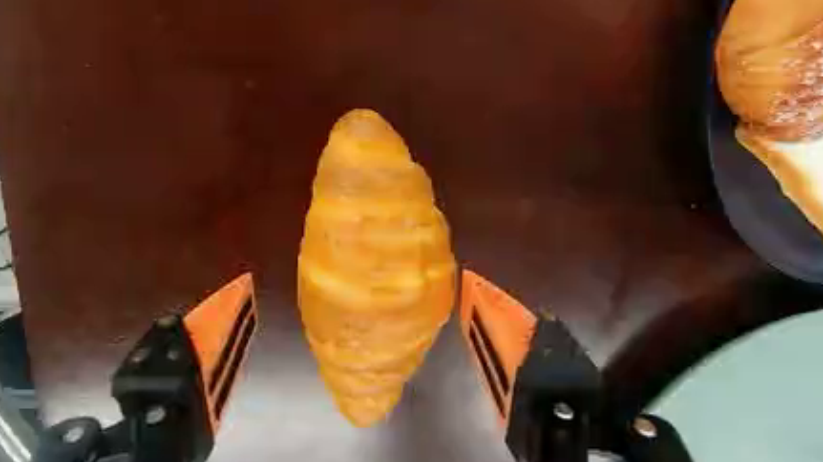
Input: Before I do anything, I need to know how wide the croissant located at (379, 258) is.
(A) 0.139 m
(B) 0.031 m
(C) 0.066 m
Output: (C) 0.066 m
